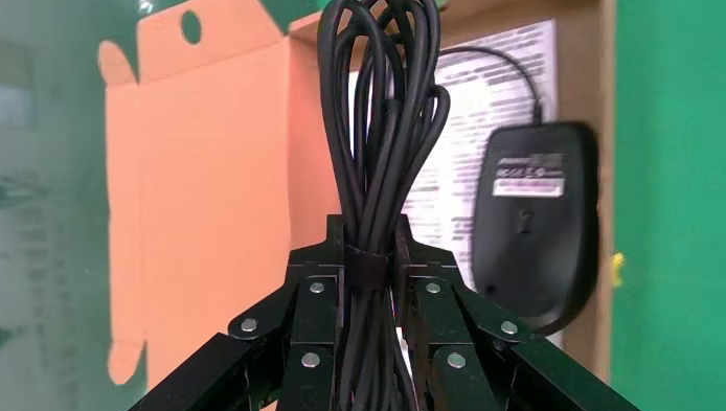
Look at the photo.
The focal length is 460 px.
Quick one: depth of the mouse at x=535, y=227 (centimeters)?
The depth of the mouse at x=535, y=227 is 21.3 cm.

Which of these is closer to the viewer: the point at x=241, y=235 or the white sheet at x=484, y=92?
In this photo, of the point at x=241, y=235 and the white sheet at x=484, y=92, the one closer to the camera is the white sheet at x=484, y=92.

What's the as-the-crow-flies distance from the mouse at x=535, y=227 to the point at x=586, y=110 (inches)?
The vector from the mouse at x=535, y=227 to the point at x=586, y=110 has a length of 2.4 in.

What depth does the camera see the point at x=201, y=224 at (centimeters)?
The point at x=201, y=224 sits 37.2 cm from the camera.

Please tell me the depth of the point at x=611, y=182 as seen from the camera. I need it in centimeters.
The estimated depth of the point at x=611, y=182 from the camera is 20.7 cm.

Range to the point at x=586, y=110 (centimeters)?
The estimated depth of the point at x=586, y=110 from the camera is 21.8 cm.

